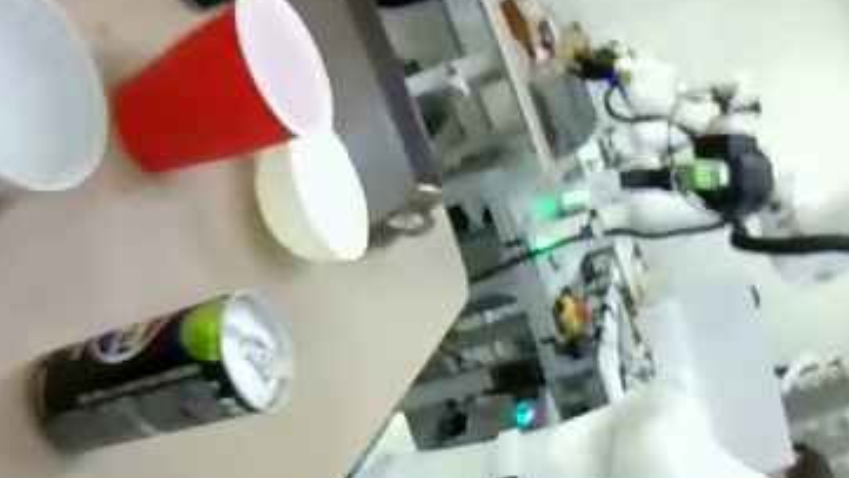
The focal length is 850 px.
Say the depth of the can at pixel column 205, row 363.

Estimated at 35.0 cm.

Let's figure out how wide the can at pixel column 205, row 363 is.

Approximately 5.1 cm.

